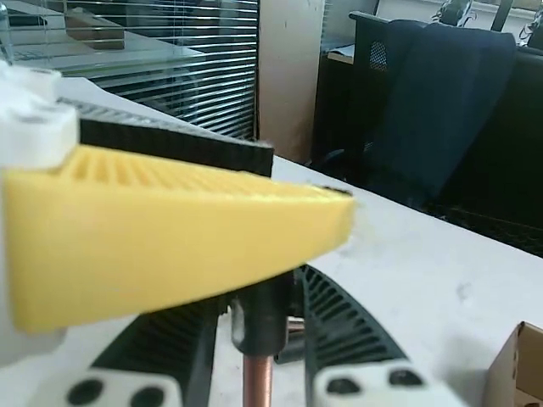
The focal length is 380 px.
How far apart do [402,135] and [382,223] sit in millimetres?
133

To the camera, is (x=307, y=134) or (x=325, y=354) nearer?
(x=325, y=354)

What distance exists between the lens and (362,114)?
20.70 inches

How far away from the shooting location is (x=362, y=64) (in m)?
0.504

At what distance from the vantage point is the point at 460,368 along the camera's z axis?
10.45 inches

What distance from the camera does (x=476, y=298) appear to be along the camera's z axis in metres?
0.332

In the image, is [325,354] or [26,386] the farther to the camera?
[26,386]

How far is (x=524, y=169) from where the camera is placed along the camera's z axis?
0.542 m

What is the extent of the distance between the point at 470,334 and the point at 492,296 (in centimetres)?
6.2

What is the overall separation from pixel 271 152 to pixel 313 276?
0.132 ft

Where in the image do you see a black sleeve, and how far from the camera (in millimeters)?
(263,309), 101 millimeters

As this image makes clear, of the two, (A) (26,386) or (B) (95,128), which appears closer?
(B) (95,128)

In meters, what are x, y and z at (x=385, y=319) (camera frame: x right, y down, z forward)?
(0.080, 0.088, 0.293)

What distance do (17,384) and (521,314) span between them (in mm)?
366

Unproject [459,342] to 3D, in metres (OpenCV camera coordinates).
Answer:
(0.133, 0.103, 0.285)

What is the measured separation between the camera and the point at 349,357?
0.082 metres

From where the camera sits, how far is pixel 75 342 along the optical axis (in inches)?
9.25

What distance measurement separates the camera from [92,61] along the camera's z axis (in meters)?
0.654
